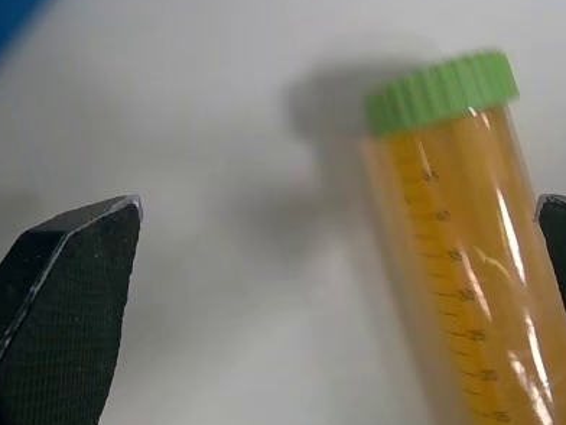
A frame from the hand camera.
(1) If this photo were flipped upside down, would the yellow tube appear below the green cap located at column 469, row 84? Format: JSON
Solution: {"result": "no"}
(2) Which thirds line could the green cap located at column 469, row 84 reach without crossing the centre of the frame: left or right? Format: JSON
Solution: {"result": "right"}
